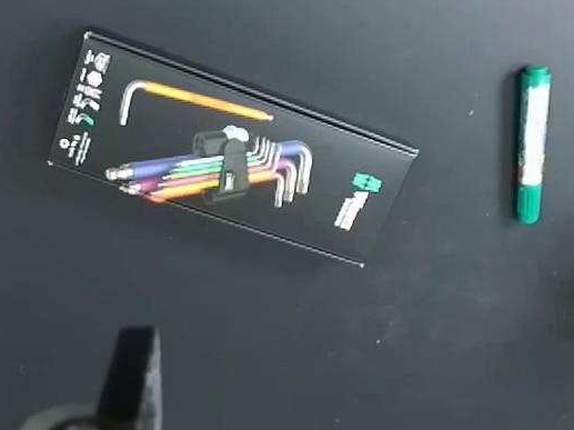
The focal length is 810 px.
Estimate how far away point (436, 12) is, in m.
0.570
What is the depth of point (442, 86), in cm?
59.2
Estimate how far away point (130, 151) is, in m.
0.563
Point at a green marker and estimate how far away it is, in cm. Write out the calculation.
Position in the image: (533, 75)
Edges: (529, 224), (536, 67)
Span in pixels = √((536 − 529)² + (224 − 67)²) = 157 px
Actual span ≈ 12.0 cm
Depth = focal length × actual span ÷ span in pixels = 810 × 12.0 ÷ 157 = 61.9 cm
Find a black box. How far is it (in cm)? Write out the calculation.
Position in the image: (193, 141)
Edges: (66, 97), (387, 212)
Span in pixels = √((387 − 66)² + (212 − 97)²) = 341 px
Actual span ≈ 24.1 cm
Depth = focal length × actual span ÷ span in pixels = 810 × 24.1 ÷ 341 = 57.2 cm
